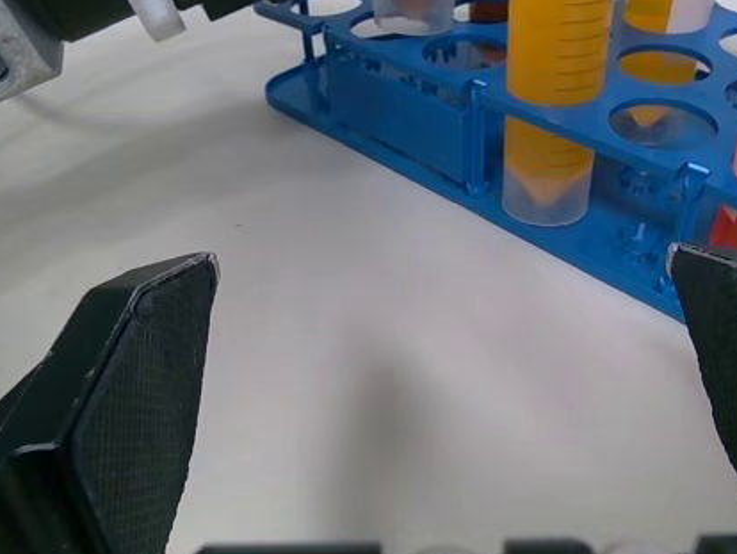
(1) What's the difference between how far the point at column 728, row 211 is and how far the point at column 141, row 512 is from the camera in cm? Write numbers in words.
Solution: nine centimetres
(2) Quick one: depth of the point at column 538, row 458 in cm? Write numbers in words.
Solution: sixteen centimetres
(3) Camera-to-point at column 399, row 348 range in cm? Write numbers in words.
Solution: nineteen centimetres
